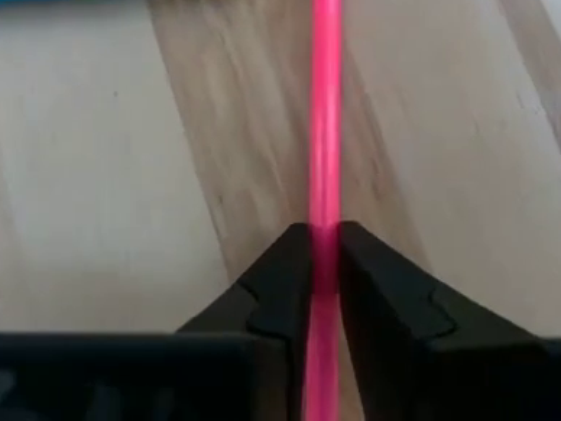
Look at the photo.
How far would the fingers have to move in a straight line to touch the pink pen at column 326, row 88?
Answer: 1.5 in
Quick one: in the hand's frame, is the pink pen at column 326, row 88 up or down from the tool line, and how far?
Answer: up: 1.4 in
